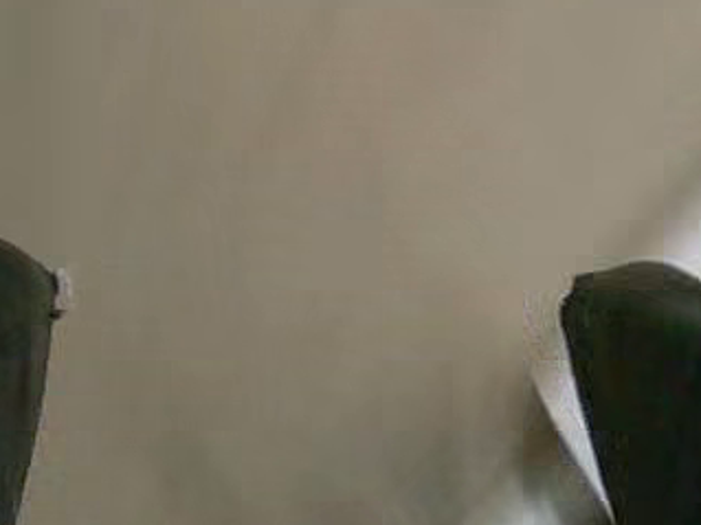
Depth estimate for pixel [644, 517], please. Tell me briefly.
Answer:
Pixel [644, 517] sits 8.8 cm from the camera.
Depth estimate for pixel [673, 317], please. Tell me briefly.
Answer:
Pixel [673, 317] sits 8.4 cm from the camera.
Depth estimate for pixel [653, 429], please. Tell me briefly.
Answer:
Pixel [653, 429] sits 8.5 cm from the camera.
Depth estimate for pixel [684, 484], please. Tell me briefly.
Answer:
Pixel [684, 484] sits 8.0 cm from the camera.
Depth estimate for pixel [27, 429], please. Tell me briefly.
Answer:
Pixel [27, 429] sits 8.5 cm from the camera.
